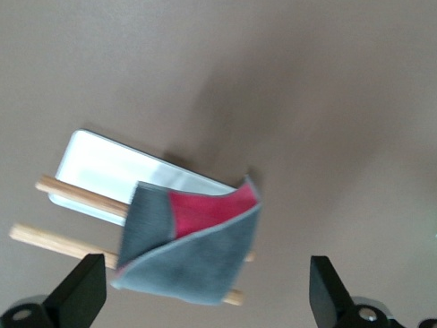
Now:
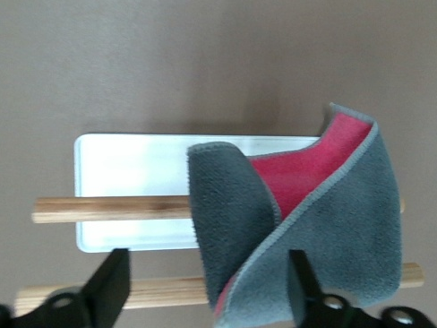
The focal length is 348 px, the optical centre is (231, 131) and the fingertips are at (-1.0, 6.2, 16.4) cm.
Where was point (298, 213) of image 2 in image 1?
[183, 241]
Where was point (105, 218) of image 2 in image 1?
[77, 200]
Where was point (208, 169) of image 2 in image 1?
[143, 200]
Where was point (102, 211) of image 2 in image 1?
[76, 197]
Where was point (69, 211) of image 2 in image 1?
[58, 190]
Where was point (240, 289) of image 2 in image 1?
[134, 269]
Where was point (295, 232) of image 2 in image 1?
[177, 250]
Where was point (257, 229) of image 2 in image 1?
[157, 241]
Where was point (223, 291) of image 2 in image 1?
[124, 267]
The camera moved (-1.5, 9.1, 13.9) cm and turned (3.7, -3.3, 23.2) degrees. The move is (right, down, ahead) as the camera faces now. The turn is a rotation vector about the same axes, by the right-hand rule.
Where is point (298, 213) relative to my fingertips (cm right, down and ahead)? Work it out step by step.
Same point in image 1: (183, 241)
Lens distortion: small
Without the rotation = (183, 241) rotated by (-3.7, 3.3, -23.2) degrees = (254, 272)
Shift in y = 272 − 213 = 59 px
Pixels from centre = 272 − 131 = 141 px
Depth = (focal length × move down − pixels from centre × move ahead) / shift = (348 × 9.1 − 141 × 13.9) / 59 = (3166.8 − 1959.9) / 59 = 1206.9 / 59 = 20.5 cm
Right of the camera = (x − centre x) × depth / focal length = (298 − 231) × 20.5 / 348 = 3.9 cm
Down from the camera = (y − centre y) × depth / focal length = (213 − 131) × 20.5 / 348 = 4.8 cm
Offset = (right, down, depth) − fingertips = (3.9, 4.8, 20.5) − (-1.0, 6.2, 16.4) = (4.9, -1.4, 4.1) cm
Would the fingertips close on that exact spot? no
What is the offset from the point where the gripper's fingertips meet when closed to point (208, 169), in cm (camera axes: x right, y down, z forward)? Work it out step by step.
Same point in image 1: (143, 200)
Lens distortion: small
Without the rotation = (143, 200) rotated by (-3.7, 3.3, -23.2) degrees = (201, 248)
Shift in y = 248 − 169 = 79 px
Pixels from centre = 248 − 131 = 117 px
Depth = (focal length × move down − pixels from centre × move ahead) / shift = (348 × 9.1 − 117 × 13.9) / 79 = (3166.8 − 1626.3) / 79 = 1540.5 / 79 = 19.5 cm
Right of the camera = (x − centre x) × depth / focal length = (208 − 231) × 19.5 / 348 = -1.3 cm
Down from the camera = (y − centre y) × depth / focal length = (169 − 131) × 19.5 / 348 = 2.1 cm
Offset = (right, down, depth) − fingertips = (-1.3, 2.1, 19.5) − (-1.0, 6.2, 16.4) = (-0.3, -4.1, 3.1) cm
Would the fingertips close on that exact spot? no
